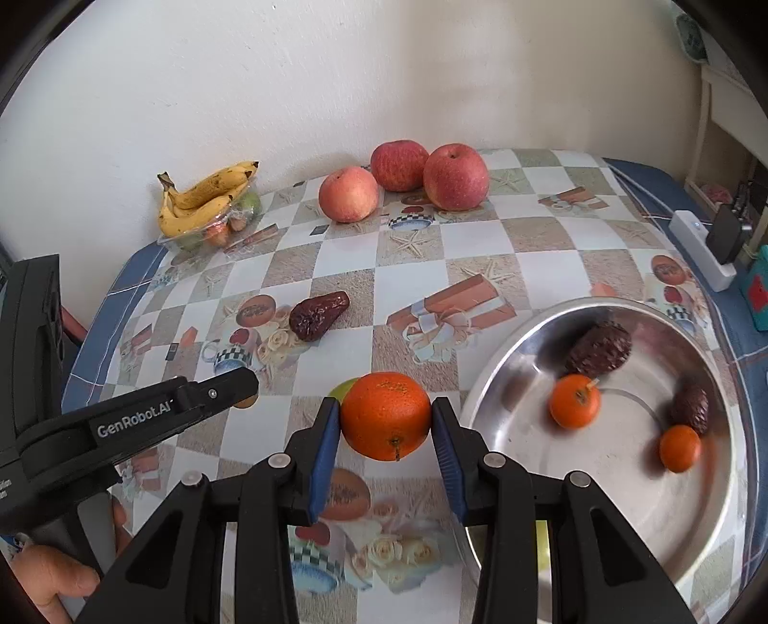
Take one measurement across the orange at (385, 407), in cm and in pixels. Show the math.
Actual size ≈ 3.7 cm
Endpoints: (385, 371), (385, 461)
Size in pixels = 461 - 371 = 90 px
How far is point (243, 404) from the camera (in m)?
0.17
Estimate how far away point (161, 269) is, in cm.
44.3
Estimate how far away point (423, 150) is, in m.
0.33
